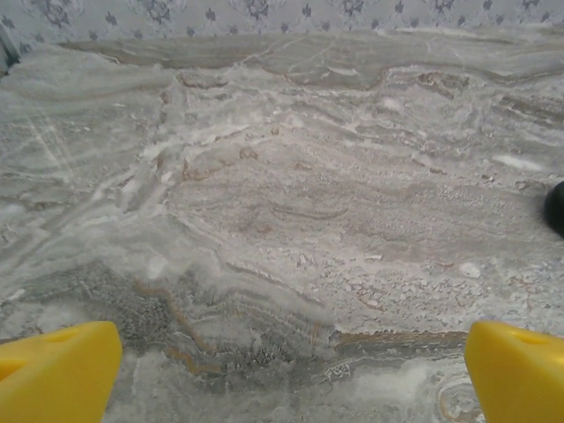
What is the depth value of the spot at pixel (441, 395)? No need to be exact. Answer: 150 millimeters.
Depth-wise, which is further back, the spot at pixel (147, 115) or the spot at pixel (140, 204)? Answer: The spot at pixel (147, 115).
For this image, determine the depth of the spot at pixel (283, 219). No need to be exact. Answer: 217 millimeters.
